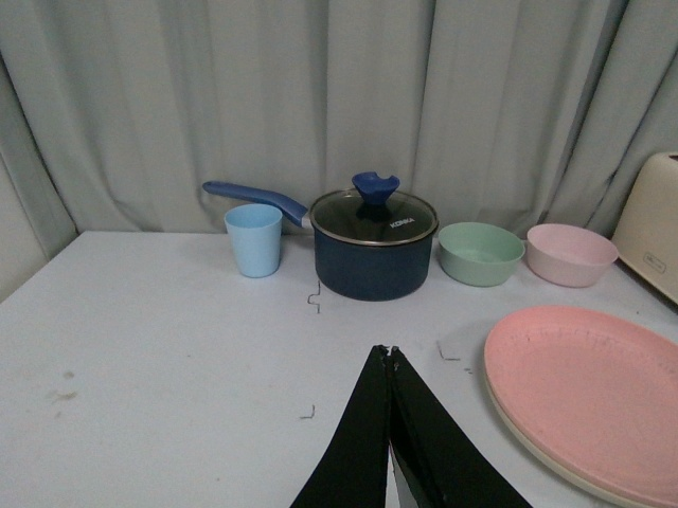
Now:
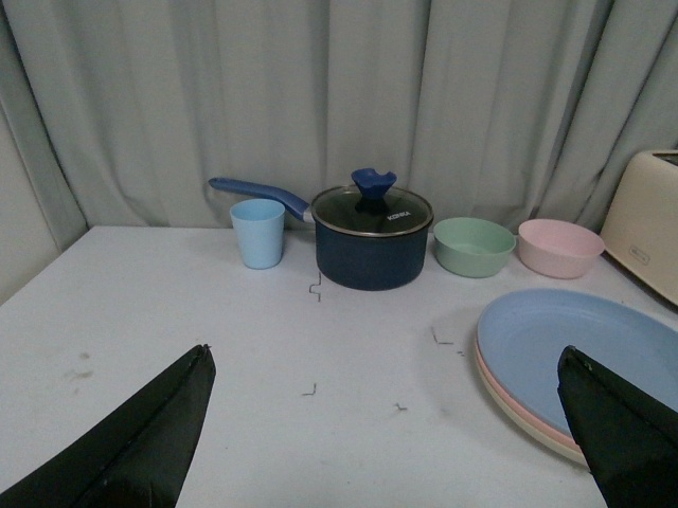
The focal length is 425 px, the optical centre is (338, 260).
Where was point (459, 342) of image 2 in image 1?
[466, 358]
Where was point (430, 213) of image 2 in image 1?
[435, 219]
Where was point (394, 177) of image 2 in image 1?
[397, 181]
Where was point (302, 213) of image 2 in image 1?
[300, 218]
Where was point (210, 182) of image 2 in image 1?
[204, 186]
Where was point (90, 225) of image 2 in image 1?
[80, 231]
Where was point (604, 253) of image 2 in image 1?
[617, 261]
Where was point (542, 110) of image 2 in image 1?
[553, 110]
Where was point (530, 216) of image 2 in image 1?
[539, 220]
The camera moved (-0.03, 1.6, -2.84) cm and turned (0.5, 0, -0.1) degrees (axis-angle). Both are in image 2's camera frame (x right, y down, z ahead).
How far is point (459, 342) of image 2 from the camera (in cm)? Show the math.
Match in image 1: (466, 358)
Lens distortion: small
With the camera's turn undone = (466, 358) rotated by (-0.5, 0, 0.1) degrees = (466, 362)
Parallax in y = 362 - 342 = 20 px
Pixels from centre = 362 - 260 = 102 px
Depth = (focal length · move down - pixels from centre · move ahead) / parallax = (425 · 1.6 - 102 · (-2.84)) / 20 = (680 - (-289.68)) / 20 = 969.68 / 20 = 48.5 cm
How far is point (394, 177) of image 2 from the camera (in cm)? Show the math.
Match in image 1: (397, 181)
Lens distortion: small
With the camera's turn undone = (397, 181) rotated by (-0.5, 0, 0.1) degrees = (397, 185)
Parallax in y = 185 - 177 = 8 px, too small to triangulate
Depth by eye ≈ 56.4 cm
